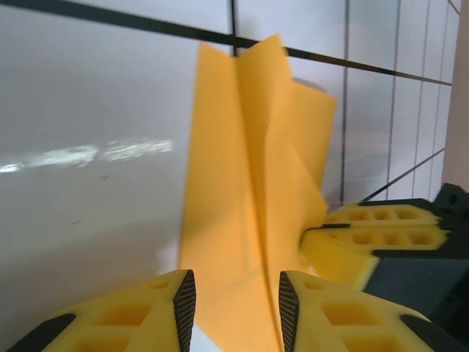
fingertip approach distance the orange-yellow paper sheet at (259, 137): 4.7 cm
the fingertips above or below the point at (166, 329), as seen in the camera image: above
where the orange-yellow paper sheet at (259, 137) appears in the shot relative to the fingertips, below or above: above
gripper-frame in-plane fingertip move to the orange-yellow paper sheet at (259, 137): right by 0.9 cm, up by 3.4 cm
